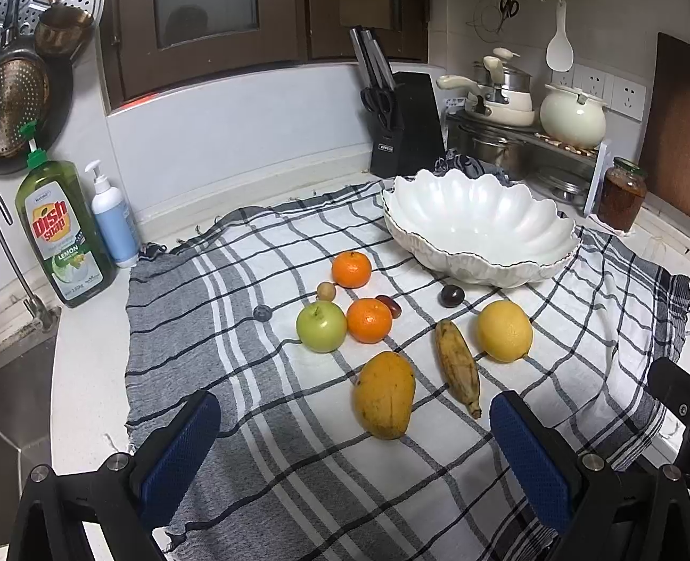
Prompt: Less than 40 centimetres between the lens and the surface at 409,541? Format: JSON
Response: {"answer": true}

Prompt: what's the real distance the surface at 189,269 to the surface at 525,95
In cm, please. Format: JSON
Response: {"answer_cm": 77.9}

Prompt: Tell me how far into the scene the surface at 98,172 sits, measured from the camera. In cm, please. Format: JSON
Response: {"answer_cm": 38.6}

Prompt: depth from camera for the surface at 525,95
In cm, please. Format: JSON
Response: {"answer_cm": 58.8}

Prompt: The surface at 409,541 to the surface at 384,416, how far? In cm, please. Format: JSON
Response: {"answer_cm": 10.1}

